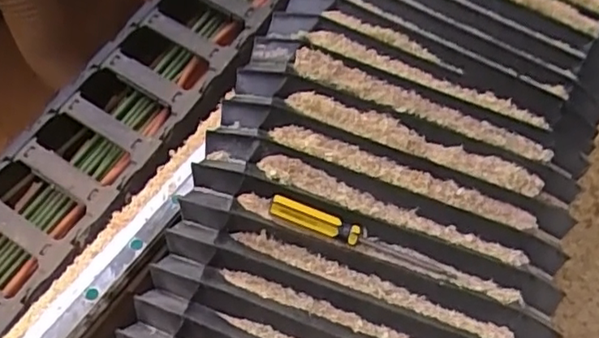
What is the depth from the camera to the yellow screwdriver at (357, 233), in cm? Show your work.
Edges: (269, 205), (455, 276)
True size across the line of sight ~ 17.4 cm
Size in the image = sqrt((455 - 269)**2 + (276 - 205)**2) = 199 px
Focal length ~ 600 px
Distance from the camera = focal length * true size / size in the image = 600 * 17.4 / 199 = 52.5 cm
